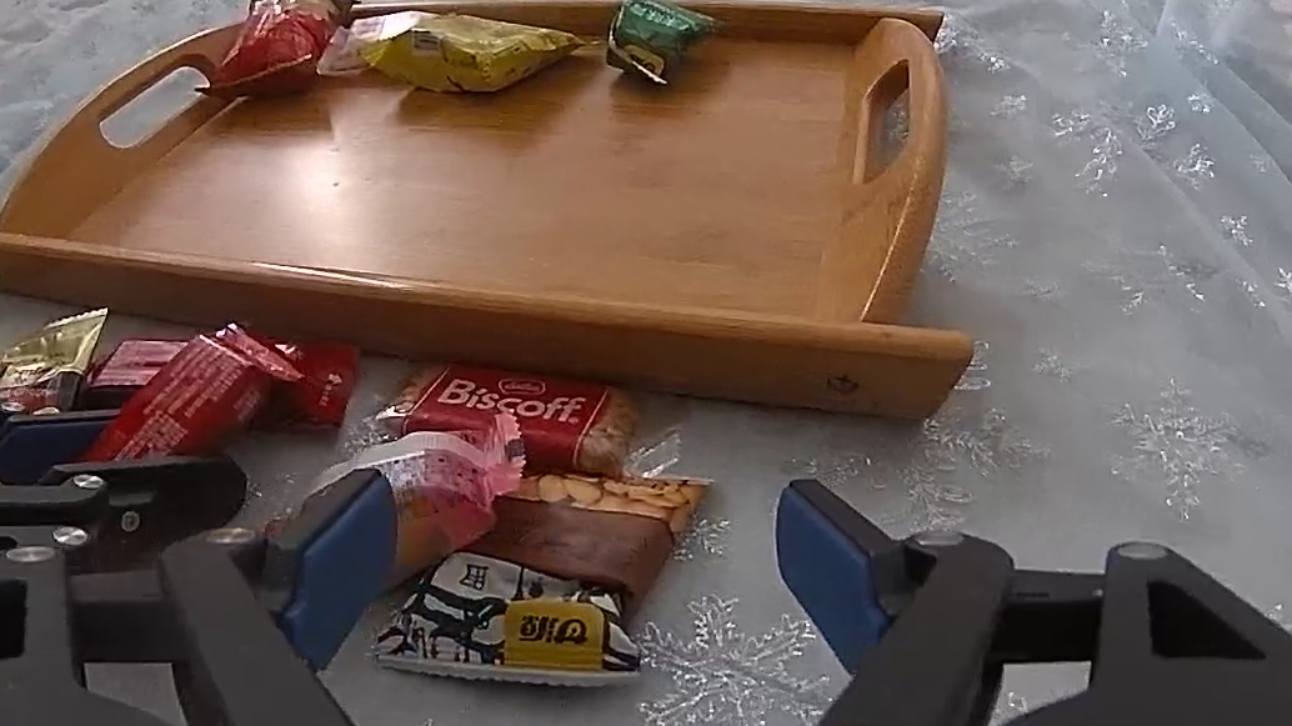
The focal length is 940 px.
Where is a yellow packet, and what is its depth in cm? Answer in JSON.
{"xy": [450, 51], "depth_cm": 39.8}
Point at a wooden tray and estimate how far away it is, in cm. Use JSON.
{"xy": [721, 231], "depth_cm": 29.7}
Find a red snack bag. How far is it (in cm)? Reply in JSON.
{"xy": [221, 377], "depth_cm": 23.0}
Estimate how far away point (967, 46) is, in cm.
40.2
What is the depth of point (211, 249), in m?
0.325
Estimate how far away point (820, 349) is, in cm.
22.0
